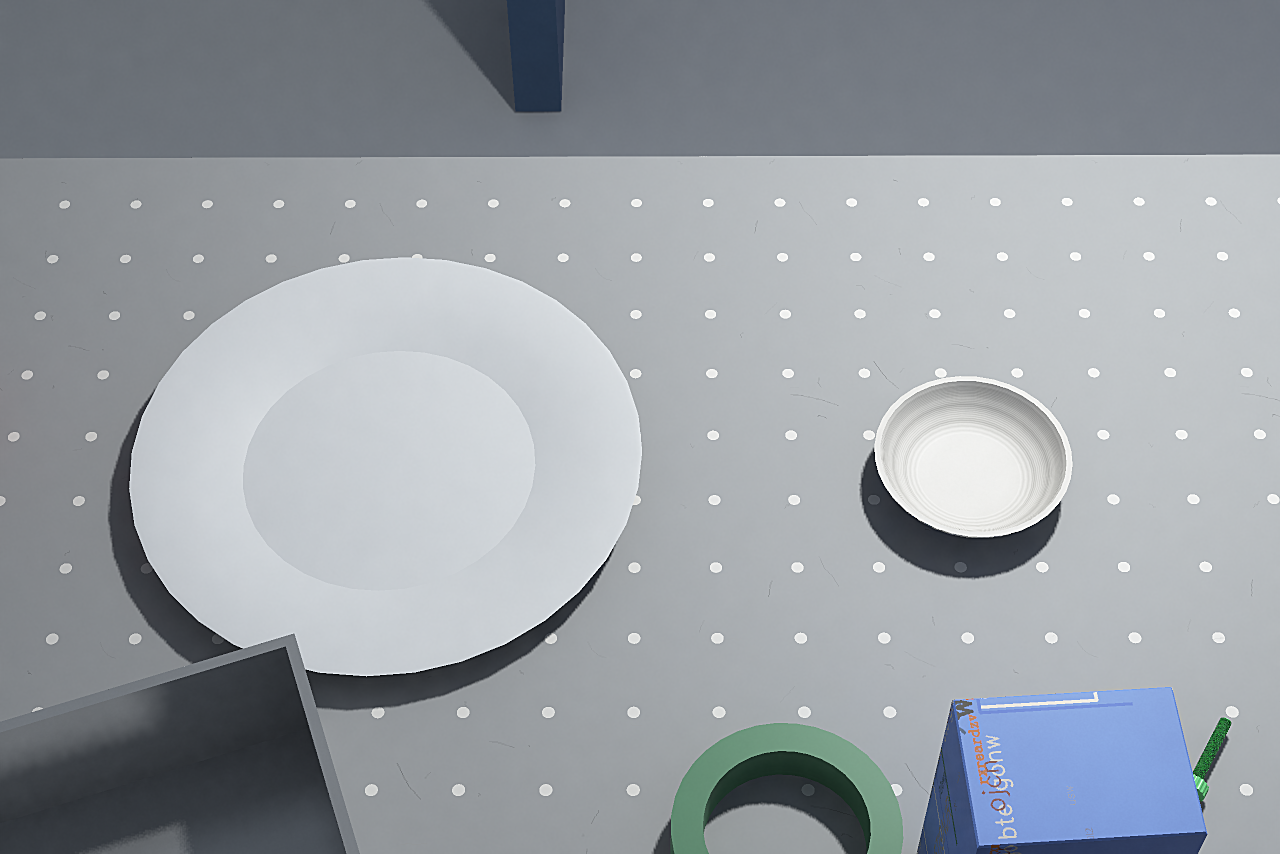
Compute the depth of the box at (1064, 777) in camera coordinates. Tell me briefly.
Estimated at 83.2 cm.
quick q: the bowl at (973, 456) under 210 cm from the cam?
yep
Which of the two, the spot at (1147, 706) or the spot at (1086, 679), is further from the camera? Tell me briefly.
The spot at (1086, 679) is further.
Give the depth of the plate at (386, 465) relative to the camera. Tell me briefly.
Close to 109.7 cm.
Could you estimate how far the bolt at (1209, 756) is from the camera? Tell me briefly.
It's 98.8 cm away.
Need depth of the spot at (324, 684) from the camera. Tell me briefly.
Roughly 102.5 cm from the viewpoint.
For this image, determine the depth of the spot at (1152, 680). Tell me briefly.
The spot at (1152, 680) sits about 102.3 cm away.
